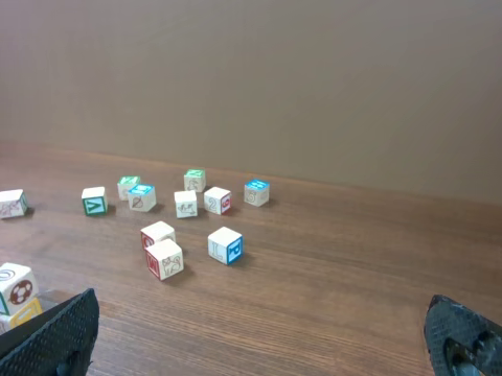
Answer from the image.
Input: Suppose a hand passes sideways just in front of the lens, blocking the pale cube seen at column 6, row 287 earlier than the blue-faced cube seen at column 225, row 239. From which side, right or left, did it enter?
Output: Left.
Input: To close the gap between the blue-faced cube seen at column 225, row 239 and the pale cube seen at column 6, row 287 by moving only the blue-faced cube seen at column 225, row 239, which way should the arm slide it in the image, right or left?
Output: Left.
